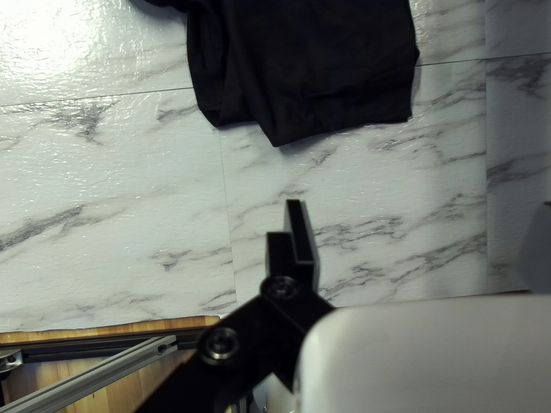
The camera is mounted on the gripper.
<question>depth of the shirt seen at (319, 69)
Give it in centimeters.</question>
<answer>45.6 cm</answer>
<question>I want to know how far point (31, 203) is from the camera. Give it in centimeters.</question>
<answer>45.4 cm</answer>
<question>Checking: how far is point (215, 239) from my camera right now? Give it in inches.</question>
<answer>18.8 in</answer>
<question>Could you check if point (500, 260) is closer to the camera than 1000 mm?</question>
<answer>yes</answer>
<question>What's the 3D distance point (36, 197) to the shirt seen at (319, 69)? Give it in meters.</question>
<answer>0.358 m</answer>
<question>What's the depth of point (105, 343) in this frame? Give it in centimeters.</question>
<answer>48.2 cm</answer>
